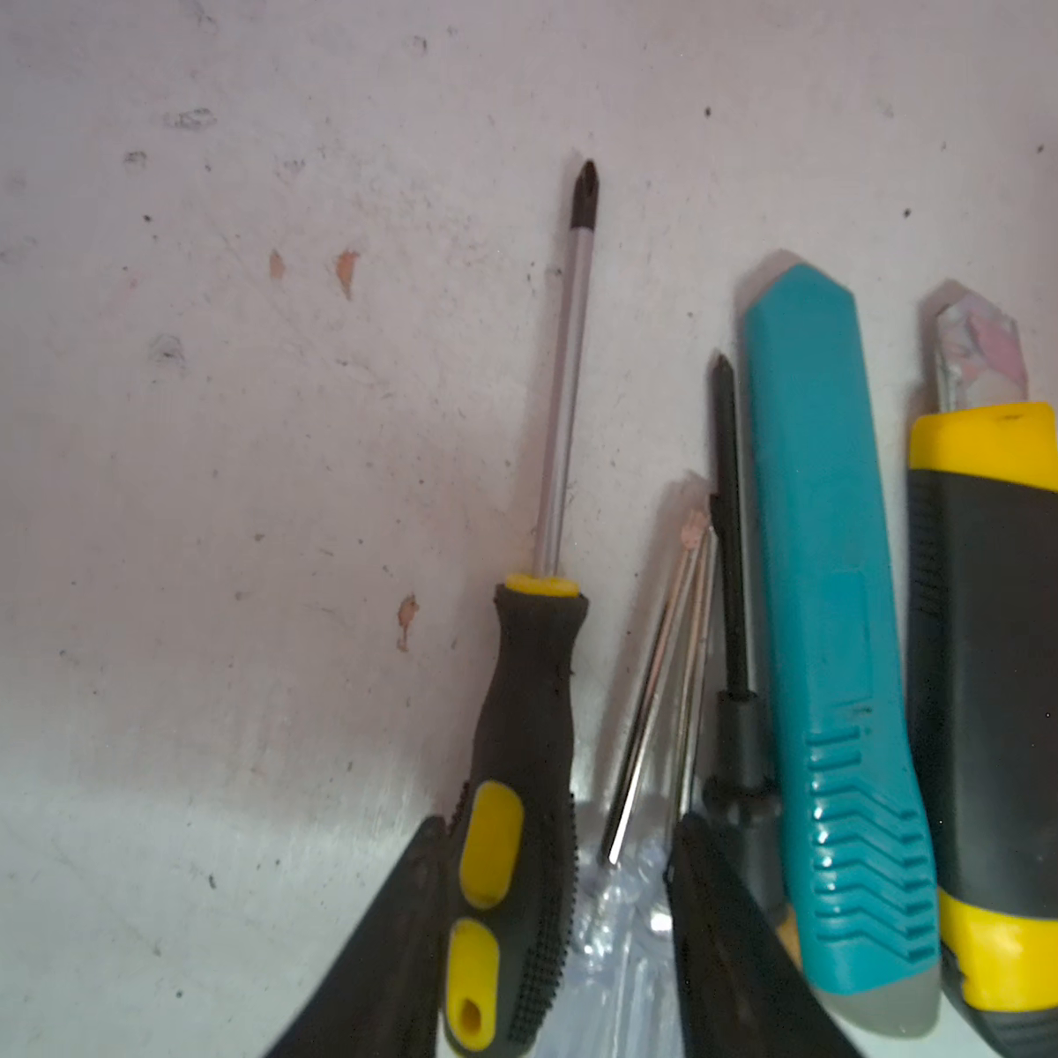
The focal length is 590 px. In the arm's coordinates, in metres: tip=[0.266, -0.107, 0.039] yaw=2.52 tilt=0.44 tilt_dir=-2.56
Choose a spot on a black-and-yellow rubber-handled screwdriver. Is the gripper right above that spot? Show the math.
Black-and-yellow rubber-handled screwdriver: at (528, 733)
Spot straight below the gripper: (538, 816)
Error right in the picture ≈ -0.002 m
Error up in the picture ≈ 0.012 m
Picture right, in the arm's axes = (cos(yaw), sin(yaw)) = (cos(2.52), sin(2.52)) = (-0.813, 0.582)
Picture up, in the arm's axes = (-sin(yaw), cos(yaw)) = (-0.582, -0.813)
Move = error right × picture right + error up × picture up = -0.002 × (-0.813, 0.582) + 0.012 × (-0.582, -0.813) = (-0.005, -0.011) m
Goal = tip + move = (0.266, -0.107) + (-0.005, -0.011) = (0.261, -0.118) m
Distance to move = √((-0.005)² + (-0.011)²) = 0.012 m
Lined up (within 0.02 m)? 0.012 < 0.02, so yes
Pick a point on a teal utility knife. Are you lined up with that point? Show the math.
Teal utility knife: at (830, 596)
Spot straight below the gripper: (538, 816)
Error right in the picture ≈ 0.061 m
Error up in the picture ≈ 0.034 m
Picture right, in the arm's axes = (cos(yaw), sin(yaw)) = (cos(2.52), sin(2.52)) = (-0.813, 0.582)
Picture up, in the arm's axes = (-sin(yaw), cos(yaw)) = (-0.582, -0.813)
Move = error right × picture right + error up × picture up = 0.061 × (-0.813, 0.582) + 0.034 × (-0.582, -0.813) = (-0.069, 0.008) m
Goal = tip + move = (0.266, -0.107) + (-0.069, 0.008) = (0.197, -0.099) m
Distance to move = √((-0.069)² + 0.008²) = 0.069 m
Lined up (within 0.02 m)? 0.069 ≥ 0.02, so no
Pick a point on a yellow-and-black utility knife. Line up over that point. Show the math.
Yellow-and-black utility knife: at (995, 642)
Spot straight below the gripper: (538, 816)
Error right in the picture ≈ 0.098 m
Error up in the picture ≈ 0.025 m
Picture right, in the arm's axes = (cos(yaw), sin(yaw)) = (cos(2.52), sin(2.52)) = (-0.813, 0.582)
Picture up, in the arm's axes = (-sin(yaw), cos(yaw)) = (-0.582, -0.813)
Move = error right × picture right + error up × picture up = 0.098 × (-0.813, 0.582) + 0.025 × (-0.582, -0.813) = (-0.094, 0.037) m
Goal = tip + move = (0.266, -0.107) + (-0.094, 0.037) = (0.172, -0.070) m
Distance to move = √((-0.094)² + 0.037²) = 0.101 m
Lined up to begin with (within 0.02 m)? 0.101 ≥ 0.02, so no
